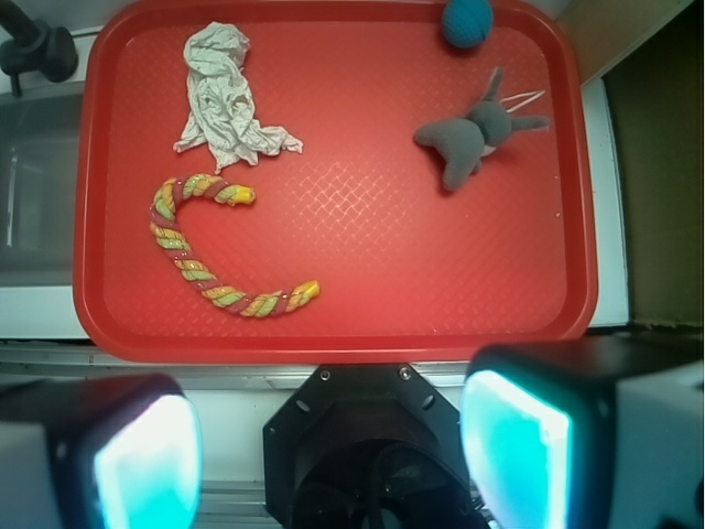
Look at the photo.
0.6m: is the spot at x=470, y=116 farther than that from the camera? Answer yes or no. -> No
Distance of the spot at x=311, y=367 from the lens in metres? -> 0.299
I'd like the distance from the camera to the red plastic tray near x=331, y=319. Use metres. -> 0.297
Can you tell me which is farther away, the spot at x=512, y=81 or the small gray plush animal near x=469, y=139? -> spot at x=512, y=81
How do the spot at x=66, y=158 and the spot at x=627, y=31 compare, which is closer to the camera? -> spot at x=627, y=31
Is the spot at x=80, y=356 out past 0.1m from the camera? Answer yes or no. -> Yes
